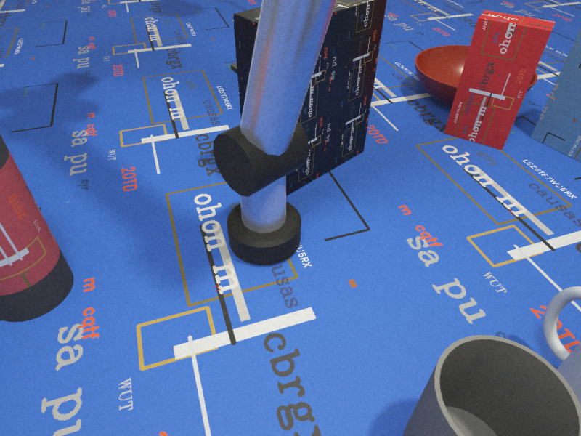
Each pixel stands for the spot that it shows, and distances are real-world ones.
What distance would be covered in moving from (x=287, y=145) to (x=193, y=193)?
0.208 m

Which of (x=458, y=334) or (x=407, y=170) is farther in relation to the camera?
(x=407, y=170)

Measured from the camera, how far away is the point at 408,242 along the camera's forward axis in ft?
1.551

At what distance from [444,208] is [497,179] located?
0.109 meters

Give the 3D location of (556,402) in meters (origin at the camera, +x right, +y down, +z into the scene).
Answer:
(0.160, 0.111, 0.252)

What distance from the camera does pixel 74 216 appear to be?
498 millimetres

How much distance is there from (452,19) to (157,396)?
3.576ft

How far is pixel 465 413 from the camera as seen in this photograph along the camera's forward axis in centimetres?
32.9

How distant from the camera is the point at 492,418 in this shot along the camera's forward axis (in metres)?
0.314

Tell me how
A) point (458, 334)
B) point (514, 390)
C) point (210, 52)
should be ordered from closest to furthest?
1. point (514, 390)
2. point (458, 334)
3. point (210, 52)

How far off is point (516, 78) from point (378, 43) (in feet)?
0.654

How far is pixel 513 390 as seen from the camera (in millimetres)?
285

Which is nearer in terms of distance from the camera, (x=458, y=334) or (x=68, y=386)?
(x=68, y=386)

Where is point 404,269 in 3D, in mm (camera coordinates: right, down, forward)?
(120, 54, 443)

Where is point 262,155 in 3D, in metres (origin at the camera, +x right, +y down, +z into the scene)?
(-0.024, -0.053, 0.358)

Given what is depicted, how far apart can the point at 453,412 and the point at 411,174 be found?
12.62 inches

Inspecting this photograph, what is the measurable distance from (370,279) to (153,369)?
223mm

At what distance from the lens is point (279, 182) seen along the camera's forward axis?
396 mm

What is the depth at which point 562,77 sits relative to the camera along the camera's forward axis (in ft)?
1.878

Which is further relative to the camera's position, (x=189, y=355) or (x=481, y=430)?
(x=189, y=355)

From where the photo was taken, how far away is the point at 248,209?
41.6 centimetres

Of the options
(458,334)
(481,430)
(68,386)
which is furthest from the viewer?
(458,334)

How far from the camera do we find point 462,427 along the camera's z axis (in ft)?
1.053
